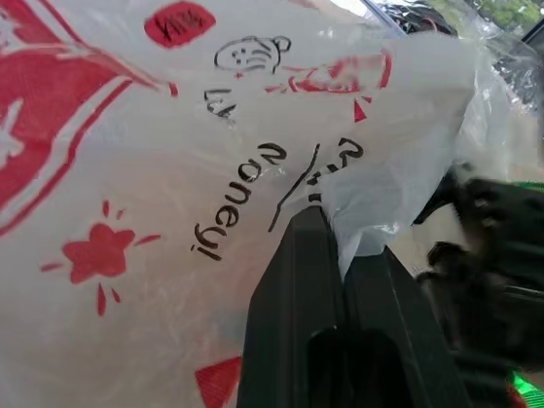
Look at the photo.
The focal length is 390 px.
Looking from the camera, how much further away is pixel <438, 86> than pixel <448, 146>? 2.6 cm.
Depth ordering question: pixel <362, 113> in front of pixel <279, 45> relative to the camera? Yes.
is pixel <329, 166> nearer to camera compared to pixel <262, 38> Yes.
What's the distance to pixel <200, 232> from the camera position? 11.8 cm.
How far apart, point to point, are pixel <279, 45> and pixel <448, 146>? 9.0 cm.
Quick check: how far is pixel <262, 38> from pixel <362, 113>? 6.0 cm.
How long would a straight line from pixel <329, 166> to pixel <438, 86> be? 4.1 cm.
